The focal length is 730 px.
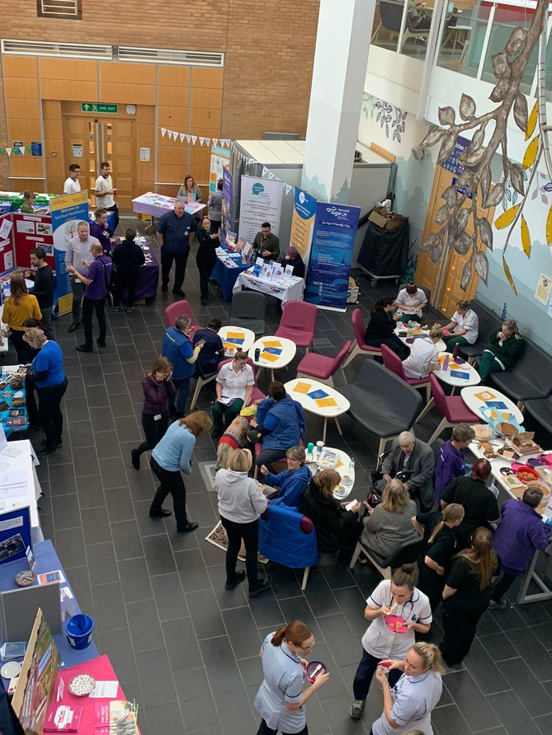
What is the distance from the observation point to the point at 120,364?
31.8 feet

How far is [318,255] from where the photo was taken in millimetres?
11516

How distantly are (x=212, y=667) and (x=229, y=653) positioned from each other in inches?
7.3

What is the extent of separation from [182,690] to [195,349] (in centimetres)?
392

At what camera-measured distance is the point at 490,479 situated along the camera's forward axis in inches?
268

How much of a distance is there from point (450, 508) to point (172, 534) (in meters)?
2.73

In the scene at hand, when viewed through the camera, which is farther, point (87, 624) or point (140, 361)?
point (140, 361)

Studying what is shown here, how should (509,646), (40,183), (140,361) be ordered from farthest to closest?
(40,183) > (140,361) > (509,646)

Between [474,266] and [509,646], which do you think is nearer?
[509,646]

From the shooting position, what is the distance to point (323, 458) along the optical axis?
7.14 meters

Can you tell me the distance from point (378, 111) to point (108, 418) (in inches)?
324

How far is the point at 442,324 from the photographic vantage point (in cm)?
1157

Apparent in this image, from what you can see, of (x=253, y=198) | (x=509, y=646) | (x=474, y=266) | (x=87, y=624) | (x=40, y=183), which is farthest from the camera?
(x=40, y=183)

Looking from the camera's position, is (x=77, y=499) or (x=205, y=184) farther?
(x=205, y=184)

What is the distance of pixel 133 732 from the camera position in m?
4.35

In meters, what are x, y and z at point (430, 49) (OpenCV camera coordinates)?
(2.36, -4.88, 11.10)

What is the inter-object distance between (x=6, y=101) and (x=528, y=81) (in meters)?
9.46

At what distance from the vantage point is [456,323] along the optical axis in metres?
10.2

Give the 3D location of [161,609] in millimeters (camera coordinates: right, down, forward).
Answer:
(-961, 2022, 6192)

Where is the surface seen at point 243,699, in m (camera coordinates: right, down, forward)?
(-0.24, 2.46, 5.54)

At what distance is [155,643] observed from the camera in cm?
589

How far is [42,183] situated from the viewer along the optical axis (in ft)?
47.1

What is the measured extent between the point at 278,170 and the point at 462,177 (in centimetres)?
540
